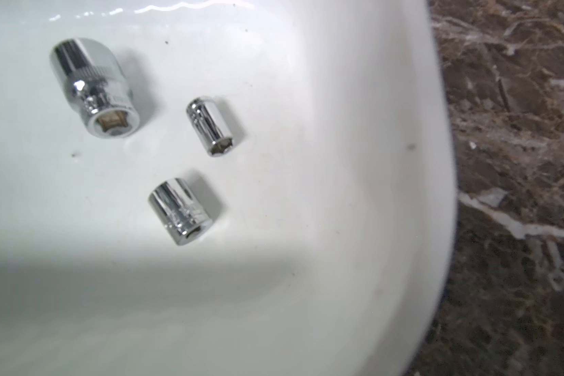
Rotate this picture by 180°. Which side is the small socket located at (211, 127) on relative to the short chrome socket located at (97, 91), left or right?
left

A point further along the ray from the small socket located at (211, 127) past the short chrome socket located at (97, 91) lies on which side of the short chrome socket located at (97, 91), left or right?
left

